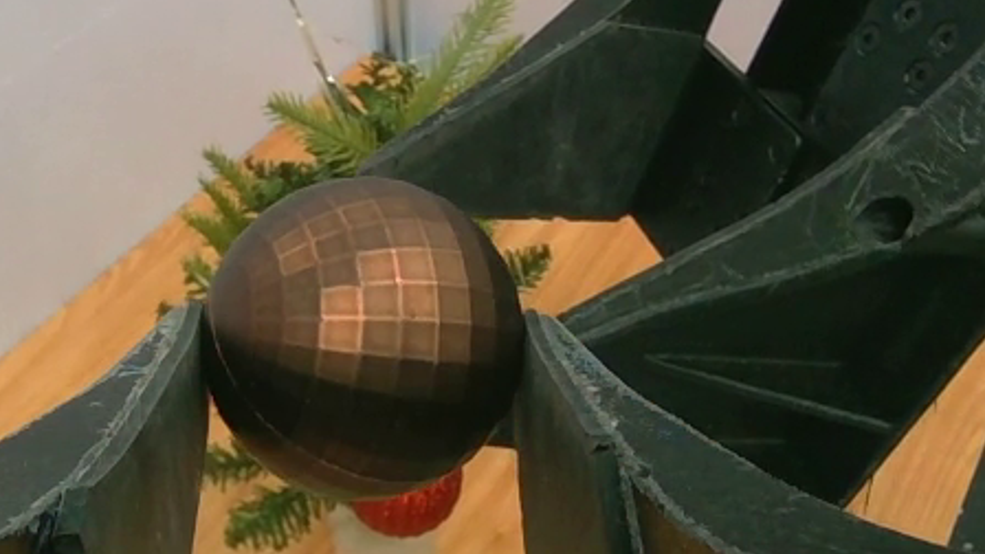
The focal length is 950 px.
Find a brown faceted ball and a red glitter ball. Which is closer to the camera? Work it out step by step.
Brown faceted ball: pixel (366, 319), depth ≈ 12.3 cm
Red glitter ball: pixel (399, 524), depth ≈ 43.9 cm
Compare the depths: 12.3 < 43.9
Answer: brown faceted ball
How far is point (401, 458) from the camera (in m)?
0.126
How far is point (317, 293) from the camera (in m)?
0.124
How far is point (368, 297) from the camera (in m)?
0.124
